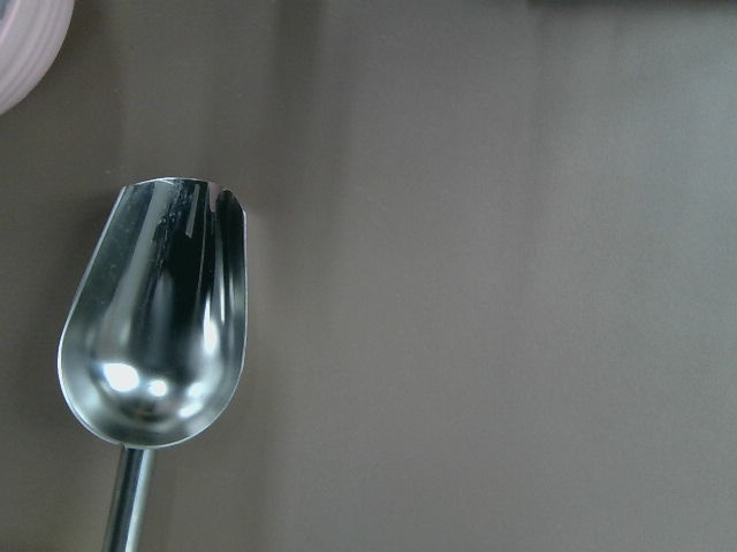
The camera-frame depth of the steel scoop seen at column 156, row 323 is 29.1 centimeters.
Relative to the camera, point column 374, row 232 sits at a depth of 32.0 centimeters.
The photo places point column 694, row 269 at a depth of 32.5 centimeters.
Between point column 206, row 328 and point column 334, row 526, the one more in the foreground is point column 206, row 328.
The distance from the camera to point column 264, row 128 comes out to 31.3 centimeters.
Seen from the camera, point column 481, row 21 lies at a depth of 30.8 centimeters.
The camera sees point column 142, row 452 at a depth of 29.0 centimeters.
